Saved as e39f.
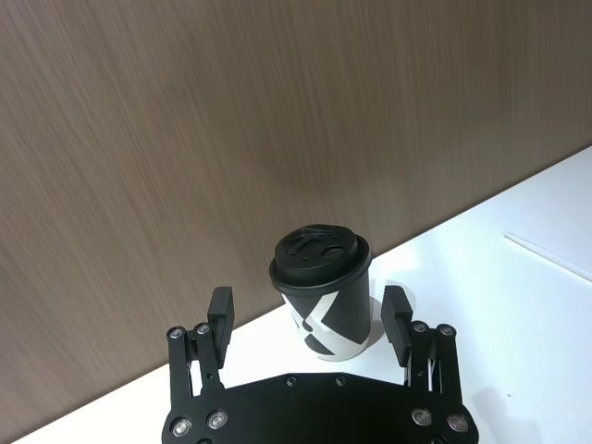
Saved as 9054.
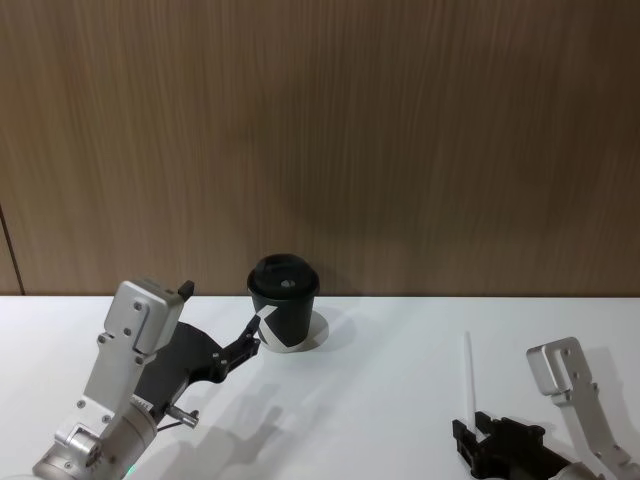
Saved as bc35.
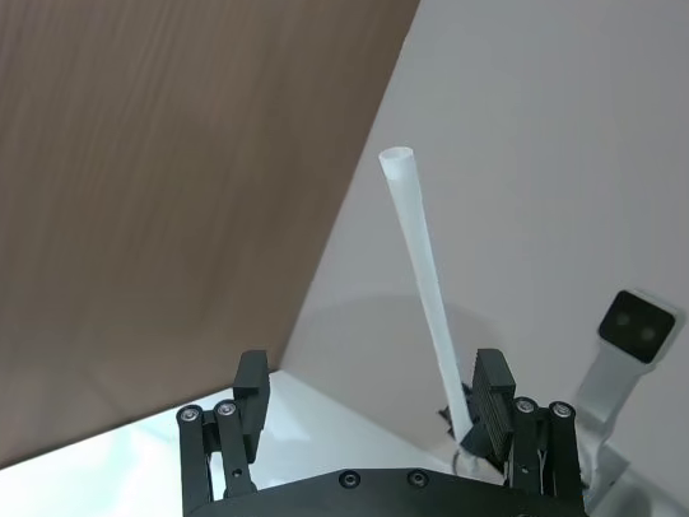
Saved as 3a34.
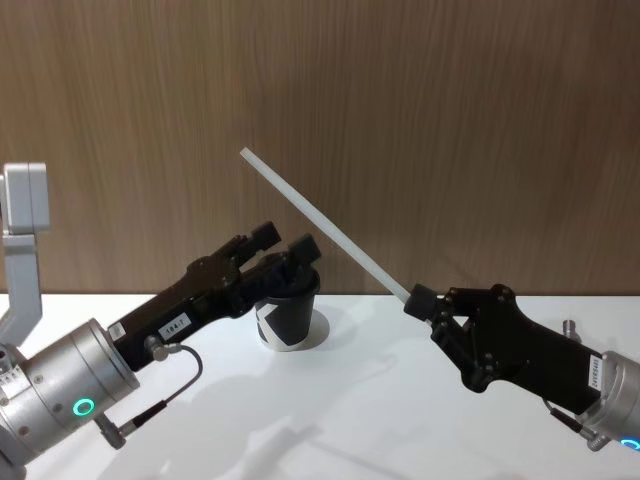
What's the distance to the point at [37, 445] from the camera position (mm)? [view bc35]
482

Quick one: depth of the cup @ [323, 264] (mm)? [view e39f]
286

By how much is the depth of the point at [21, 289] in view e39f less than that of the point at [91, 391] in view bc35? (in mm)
201

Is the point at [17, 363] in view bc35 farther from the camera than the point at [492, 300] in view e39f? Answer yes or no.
yes

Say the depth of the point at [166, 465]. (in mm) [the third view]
544

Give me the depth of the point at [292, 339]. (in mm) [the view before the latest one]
905

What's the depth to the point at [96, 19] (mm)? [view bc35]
366

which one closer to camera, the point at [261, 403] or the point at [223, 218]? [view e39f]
point at [261, 403]

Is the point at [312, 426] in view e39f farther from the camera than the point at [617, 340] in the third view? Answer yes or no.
no

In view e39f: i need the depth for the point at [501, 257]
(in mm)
407

